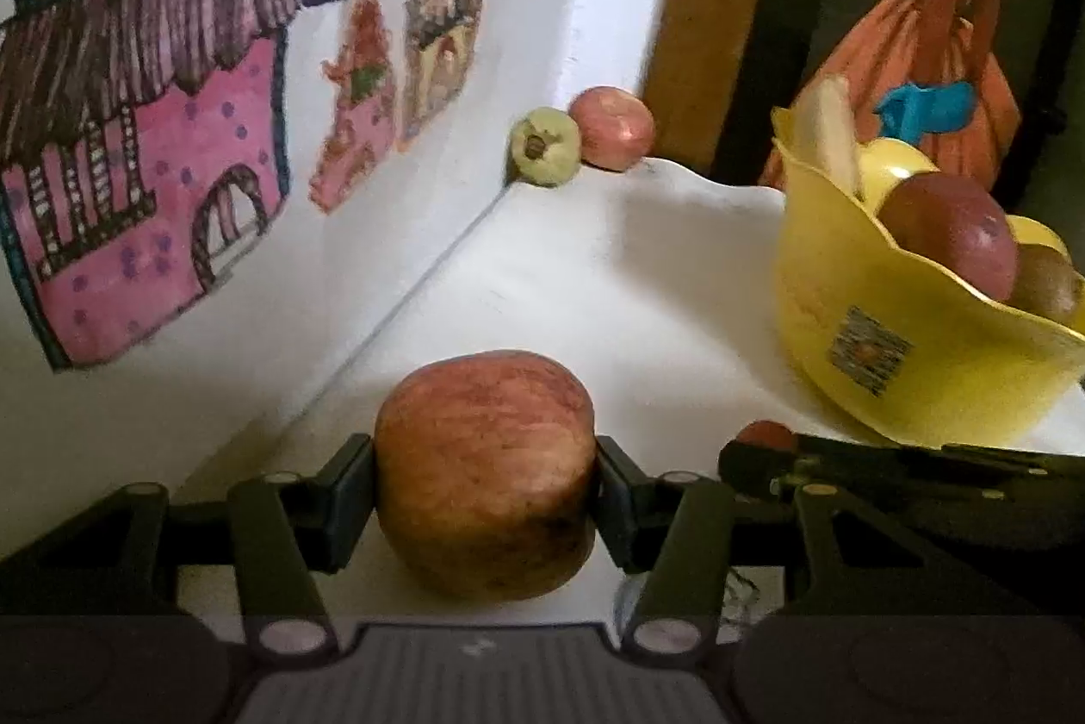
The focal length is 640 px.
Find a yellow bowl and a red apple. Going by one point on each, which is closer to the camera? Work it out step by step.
Yellow bowl: at (916, 353), depth ≈ 20.1 cm
Red apple: at (481, 443), depth ≈ 13.5 cm
Depths: 13.5 < 20.1
Closer: red apple
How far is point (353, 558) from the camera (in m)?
0.167
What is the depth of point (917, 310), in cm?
19.5
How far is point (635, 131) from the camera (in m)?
0.453
